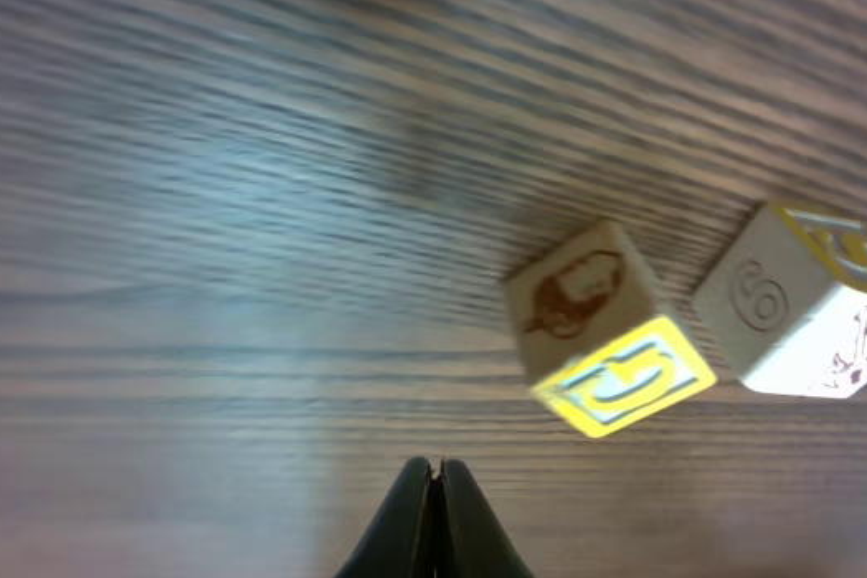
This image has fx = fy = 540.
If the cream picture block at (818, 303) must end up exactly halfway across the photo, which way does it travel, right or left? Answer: left
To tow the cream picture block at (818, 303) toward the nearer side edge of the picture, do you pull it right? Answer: yes
